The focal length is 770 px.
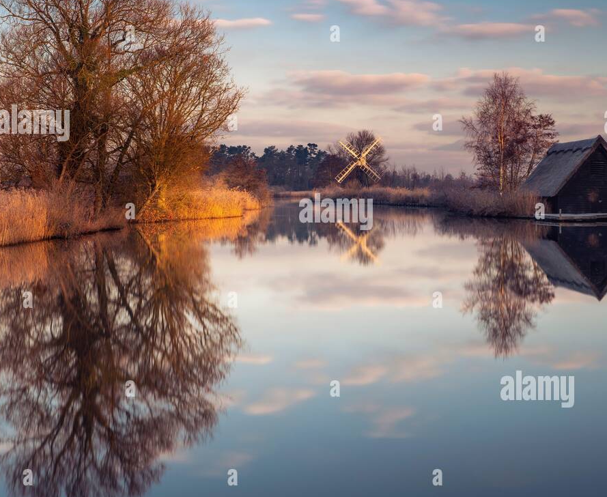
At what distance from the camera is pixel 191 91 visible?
31.4 m

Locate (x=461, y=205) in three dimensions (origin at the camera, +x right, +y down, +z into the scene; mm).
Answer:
(9793, -2689, 47174)

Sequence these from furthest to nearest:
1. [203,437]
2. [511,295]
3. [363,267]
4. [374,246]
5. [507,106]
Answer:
[507,106]
[374,246]
[363,267]
[511,295]
[203,437]

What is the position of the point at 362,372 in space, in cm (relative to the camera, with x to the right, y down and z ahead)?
(56, 116, 716)

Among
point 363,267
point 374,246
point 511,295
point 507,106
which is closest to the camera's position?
point 511,295

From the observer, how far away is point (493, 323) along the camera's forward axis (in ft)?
31.8

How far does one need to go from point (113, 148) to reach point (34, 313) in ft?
68.5

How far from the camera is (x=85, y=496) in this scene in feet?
14.1

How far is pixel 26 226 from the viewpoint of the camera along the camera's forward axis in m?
21.7

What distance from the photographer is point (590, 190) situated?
4237 cm

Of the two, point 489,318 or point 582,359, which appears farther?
point 489,318

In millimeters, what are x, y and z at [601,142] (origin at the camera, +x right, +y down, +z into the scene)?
(16580, -5912, 41987)

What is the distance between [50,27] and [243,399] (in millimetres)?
24134

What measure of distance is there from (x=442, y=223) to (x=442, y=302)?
26.0 meters

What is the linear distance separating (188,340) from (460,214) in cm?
4014

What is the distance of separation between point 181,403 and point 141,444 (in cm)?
103

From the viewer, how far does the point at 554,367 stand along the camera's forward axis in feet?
23.7

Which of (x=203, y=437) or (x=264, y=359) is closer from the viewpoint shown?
(x=203, y=437)

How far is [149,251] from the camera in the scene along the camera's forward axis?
20000 mm

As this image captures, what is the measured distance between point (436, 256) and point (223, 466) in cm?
1526

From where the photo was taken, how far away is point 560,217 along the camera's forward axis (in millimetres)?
38471

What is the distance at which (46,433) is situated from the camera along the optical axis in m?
5.45

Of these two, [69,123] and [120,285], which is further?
[69,123]
